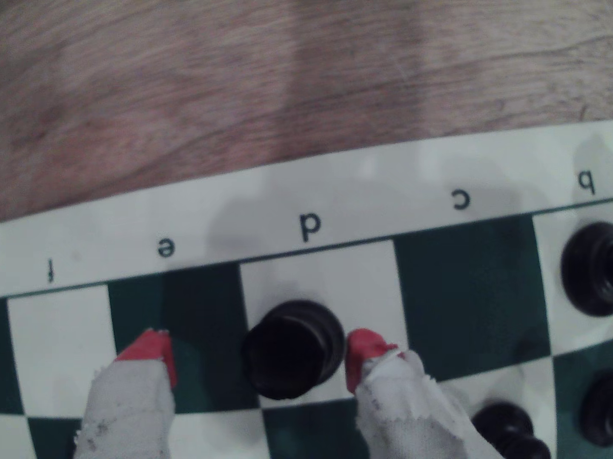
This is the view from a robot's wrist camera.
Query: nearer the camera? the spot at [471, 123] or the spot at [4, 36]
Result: the spot at [471, 123]
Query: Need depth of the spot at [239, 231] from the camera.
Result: 12.9 cm
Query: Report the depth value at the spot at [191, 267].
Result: 12.9 cm
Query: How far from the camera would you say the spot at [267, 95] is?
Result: 13.4 cm
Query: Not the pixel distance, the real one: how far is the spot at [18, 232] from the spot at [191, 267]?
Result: 5.9 cm
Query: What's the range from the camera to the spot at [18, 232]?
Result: 13.6 cm
